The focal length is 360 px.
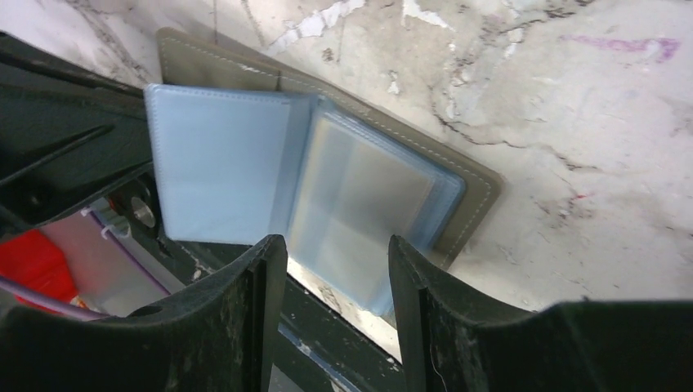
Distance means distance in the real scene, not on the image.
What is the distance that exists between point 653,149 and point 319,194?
0.400ft

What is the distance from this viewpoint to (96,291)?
0.583m

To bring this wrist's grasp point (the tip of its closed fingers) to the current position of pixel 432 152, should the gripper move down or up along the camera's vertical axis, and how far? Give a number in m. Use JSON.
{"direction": "up", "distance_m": 0.036}

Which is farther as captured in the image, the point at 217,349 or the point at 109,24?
the point at 109,24

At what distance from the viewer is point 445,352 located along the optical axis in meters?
0.062

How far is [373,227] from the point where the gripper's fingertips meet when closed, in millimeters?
20

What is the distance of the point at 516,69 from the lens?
0.108 metres

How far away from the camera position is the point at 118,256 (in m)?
0.421

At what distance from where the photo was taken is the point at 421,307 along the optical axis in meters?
0.083

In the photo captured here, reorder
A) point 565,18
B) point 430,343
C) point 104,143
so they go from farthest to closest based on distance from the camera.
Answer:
1. point 104,143
2. point 565,18
3. point 430,343

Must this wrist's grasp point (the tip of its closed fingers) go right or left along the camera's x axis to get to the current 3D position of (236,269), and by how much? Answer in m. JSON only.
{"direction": "left", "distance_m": 0.028}

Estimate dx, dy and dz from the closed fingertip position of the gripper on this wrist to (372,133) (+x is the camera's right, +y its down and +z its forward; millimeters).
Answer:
(15, -45, -8)

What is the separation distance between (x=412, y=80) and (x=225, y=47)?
0.319 feet

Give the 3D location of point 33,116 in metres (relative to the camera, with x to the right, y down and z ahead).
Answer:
(-0.118, -0.031, 0.131)

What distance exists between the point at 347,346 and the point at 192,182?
0.153 meters

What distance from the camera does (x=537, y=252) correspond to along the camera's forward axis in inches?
5.24

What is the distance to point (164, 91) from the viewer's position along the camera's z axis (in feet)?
0.438

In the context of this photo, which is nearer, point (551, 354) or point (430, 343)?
point (551, 354)

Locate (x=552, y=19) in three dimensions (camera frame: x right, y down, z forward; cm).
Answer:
(5.7, -5.0, 9.8)

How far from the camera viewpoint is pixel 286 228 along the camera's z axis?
0.187m

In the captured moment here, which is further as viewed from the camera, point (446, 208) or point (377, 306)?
point (377, 306)

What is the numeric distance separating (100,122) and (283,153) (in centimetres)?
7.3

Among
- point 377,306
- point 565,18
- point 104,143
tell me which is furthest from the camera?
point 377,306

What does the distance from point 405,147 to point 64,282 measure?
2.415ft

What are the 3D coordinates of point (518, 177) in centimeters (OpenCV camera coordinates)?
(6.0, -0.7, 12.4)

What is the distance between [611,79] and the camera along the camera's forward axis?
97 millimetres

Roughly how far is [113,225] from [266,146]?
1.030ft
